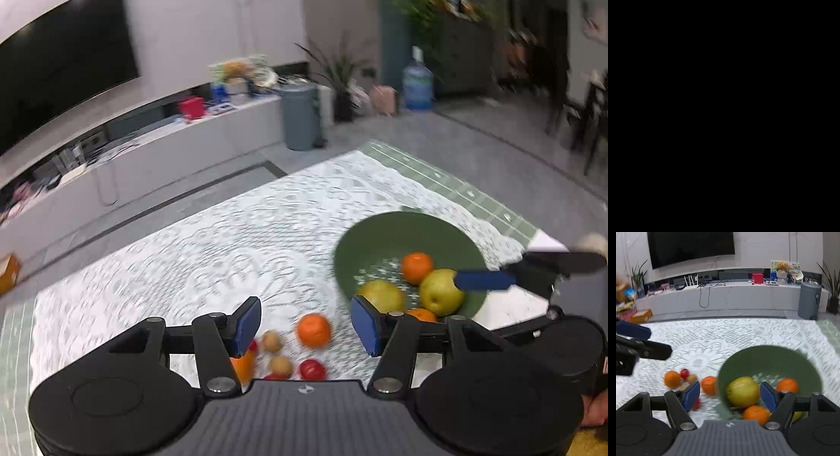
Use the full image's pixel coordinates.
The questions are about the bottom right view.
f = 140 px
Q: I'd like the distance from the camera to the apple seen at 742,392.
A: 252 mm
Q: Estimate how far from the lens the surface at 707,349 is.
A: 466 mm
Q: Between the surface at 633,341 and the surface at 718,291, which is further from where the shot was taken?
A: the surface at 718,291
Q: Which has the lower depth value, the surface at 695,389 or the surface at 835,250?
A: the surface at 695,389
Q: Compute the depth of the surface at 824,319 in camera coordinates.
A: 1460 mm
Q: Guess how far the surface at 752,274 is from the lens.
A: 1651 mm
